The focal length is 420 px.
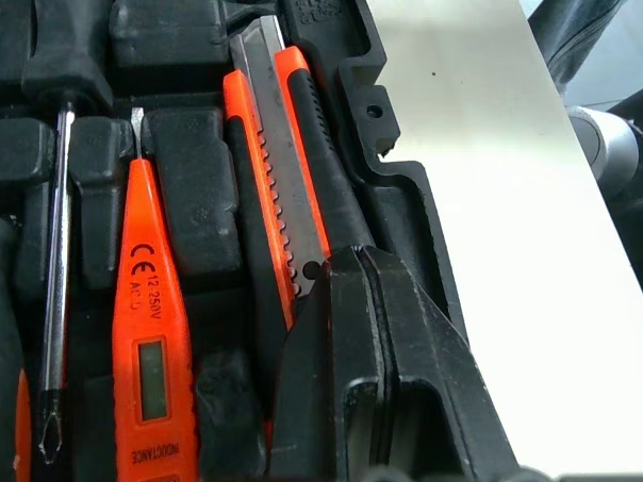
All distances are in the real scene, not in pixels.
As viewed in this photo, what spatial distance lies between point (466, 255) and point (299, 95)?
2.98 inches

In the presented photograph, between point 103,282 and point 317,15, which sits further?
point 317,15

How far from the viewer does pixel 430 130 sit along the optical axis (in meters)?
0.160

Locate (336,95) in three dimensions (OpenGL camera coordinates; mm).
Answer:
(5, 46, -132)

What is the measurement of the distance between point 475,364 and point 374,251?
38 mm

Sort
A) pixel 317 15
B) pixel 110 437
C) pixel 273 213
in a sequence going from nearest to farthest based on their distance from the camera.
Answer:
pixel 110 437 → pixel 273 213 → pixel 317 15

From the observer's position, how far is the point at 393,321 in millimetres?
67

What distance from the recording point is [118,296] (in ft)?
0.331

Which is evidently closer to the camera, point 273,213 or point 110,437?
point 110,437

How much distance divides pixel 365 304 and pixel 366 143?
0.215ft

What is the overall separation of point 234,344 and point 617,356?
122mm

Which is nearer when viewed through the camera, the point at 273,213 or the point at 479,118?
the point at 273,213

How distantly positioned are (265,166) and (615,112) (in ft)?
1.135

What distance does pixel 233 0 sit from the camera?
149 mm

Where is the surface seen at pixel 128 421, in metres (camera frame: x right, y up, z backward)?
(-0.042, -0.040, -0.091)

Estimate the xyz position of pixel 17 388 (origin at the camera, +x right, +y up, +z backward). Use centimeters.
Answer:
(-6.7, -3.3, -9.2)

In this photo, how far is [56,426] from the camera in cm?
9.3

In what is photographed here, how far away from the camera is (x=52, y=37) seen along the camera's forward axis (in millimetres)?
121

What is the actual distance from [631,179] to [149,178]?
323mm

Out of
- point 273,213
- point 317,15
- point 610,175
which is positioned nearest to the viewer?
point 273,213

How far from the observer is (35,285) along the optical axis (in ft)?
0.331

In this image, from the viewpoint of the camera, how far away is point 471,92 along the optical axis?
0.172 m

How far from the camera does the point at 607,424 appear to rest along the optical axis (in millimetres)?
126
